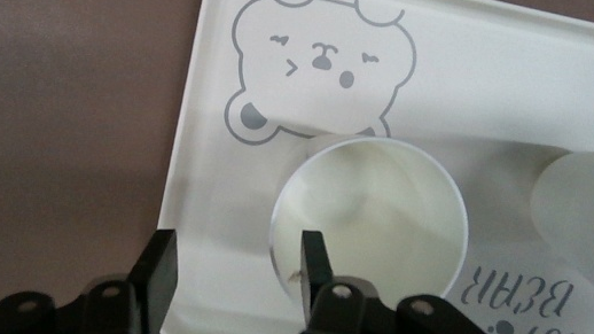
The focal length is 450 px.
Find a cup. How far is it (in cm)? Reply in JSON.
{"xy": [384, 204], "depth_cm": 23.6}
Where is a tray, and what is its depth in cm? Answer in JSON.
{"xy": [311, 47], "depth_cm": 24.5}
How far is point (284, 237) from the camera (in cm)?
21.5
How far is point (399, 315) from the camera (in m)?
0.108
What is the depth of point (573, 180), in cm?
25.3
